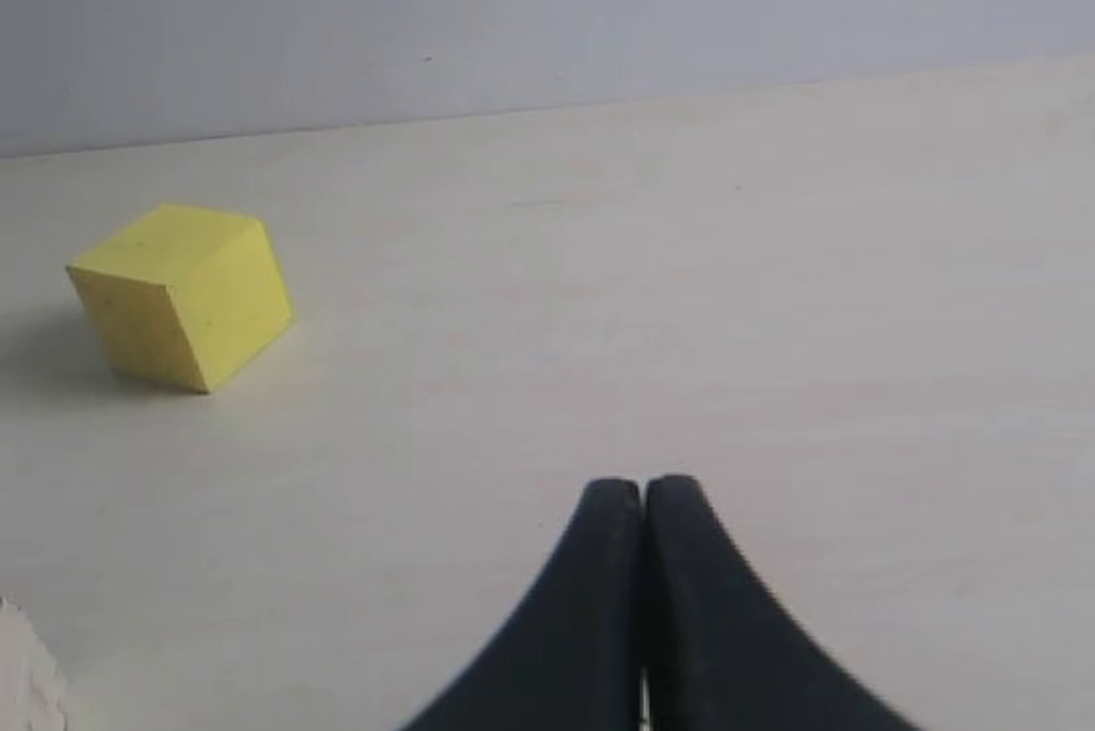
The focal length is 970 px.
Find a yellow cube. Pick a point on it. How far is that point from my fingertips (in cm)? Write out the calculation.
Where the fingertips would meet: at (643, 552), depth ≈ 12.0 cm
Yellow cube: at (183, 292), depth ≈ 42.2 cm
Ahead = object depth - fingertip depth = 42.2 - 12.0 = 30.2 cm
Right of the fingertips ≈ -19.4 cm
Down from the fingertips ≈ -2.8 cm
Distance = √(ahead² + right² + down²) = √(30.2² + (-19.4)² + (-2.8)²) = 36.0 cm
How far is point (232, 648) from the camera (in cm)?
33.1
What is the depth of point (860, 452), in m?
0.39
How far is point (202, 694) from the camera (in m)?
0.32
